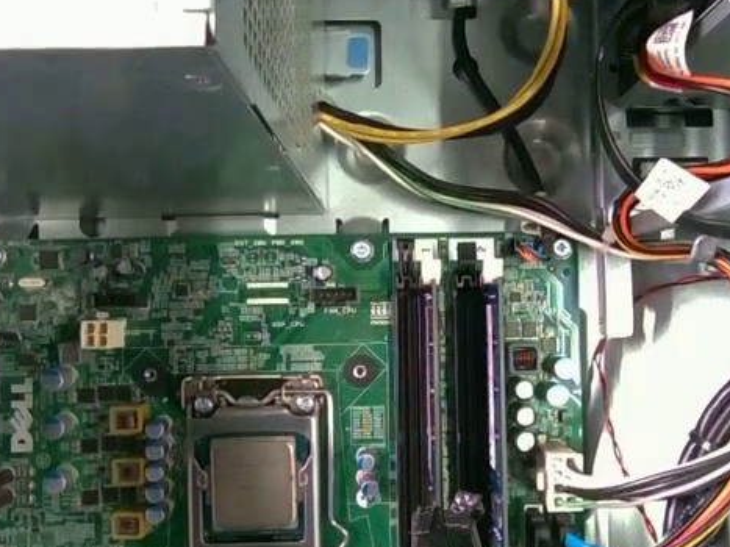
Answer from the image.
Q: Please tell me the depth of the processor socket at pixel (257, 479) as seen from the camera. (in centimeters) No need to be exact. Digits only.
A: 22
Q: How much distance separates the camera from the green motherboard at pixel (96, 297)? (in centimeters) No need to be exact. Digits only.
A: 22
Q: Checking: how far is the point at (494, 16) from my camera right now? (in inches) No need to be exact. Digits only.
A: 9
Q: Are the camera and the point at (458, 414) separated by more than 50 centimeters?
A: no
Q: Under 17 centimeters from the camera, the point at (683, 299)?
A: no
